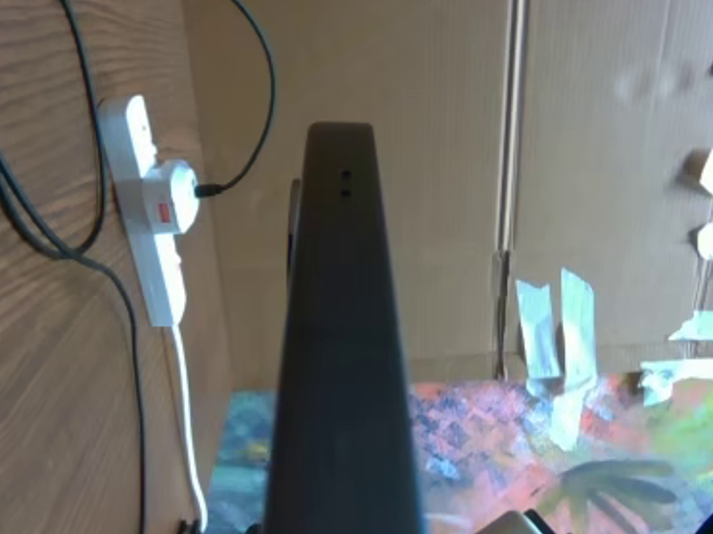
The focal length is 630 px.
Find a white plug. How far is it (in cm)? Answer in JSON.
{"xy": [158, 200], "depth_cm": 50.5}
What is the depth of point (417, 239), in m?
0.956
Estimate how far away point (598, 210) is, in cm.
94.4
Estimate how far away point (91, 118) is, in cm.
46.3
